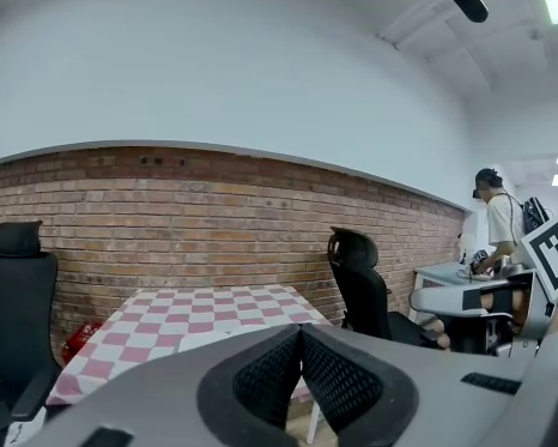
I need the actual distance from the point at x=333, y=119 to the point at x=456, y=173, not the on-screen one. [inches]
That's roughly 64.5 in.
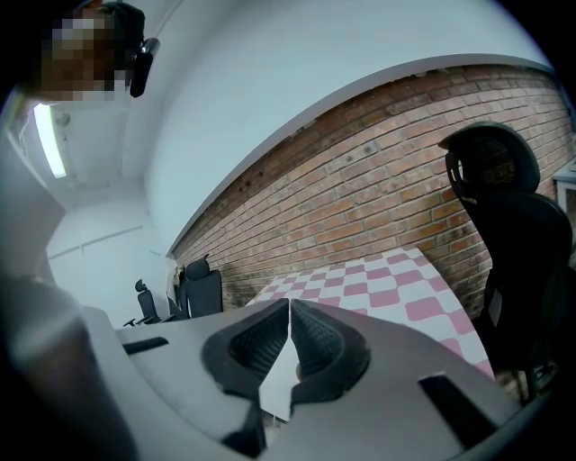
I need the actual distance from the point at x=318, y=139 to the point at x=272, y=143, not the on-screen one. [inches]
That's roughly 8.5 in.
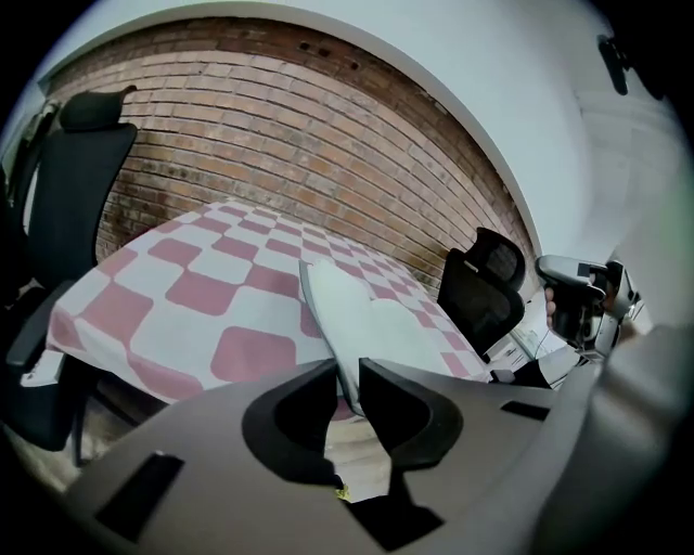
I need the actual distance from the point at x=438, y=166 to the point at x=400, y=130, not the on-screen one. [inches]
That's roughly 8.8 in.
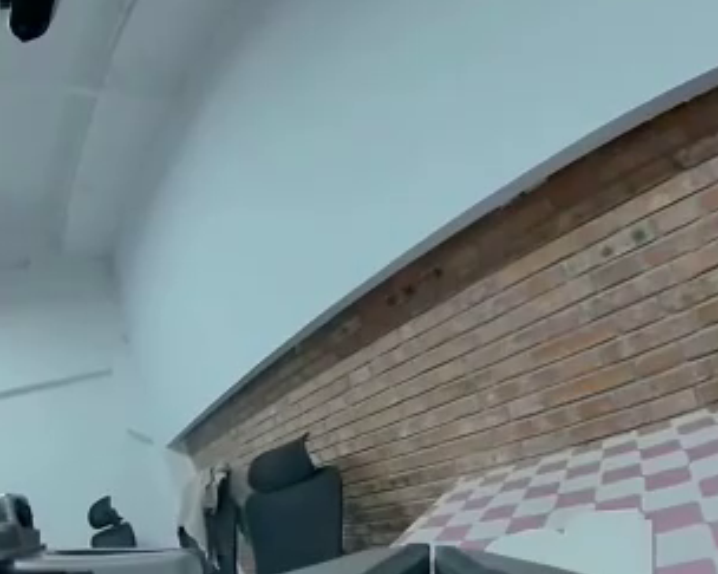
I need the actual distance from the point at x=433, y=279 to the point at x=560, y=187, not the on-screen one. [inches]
That's roughly 17.5 in.
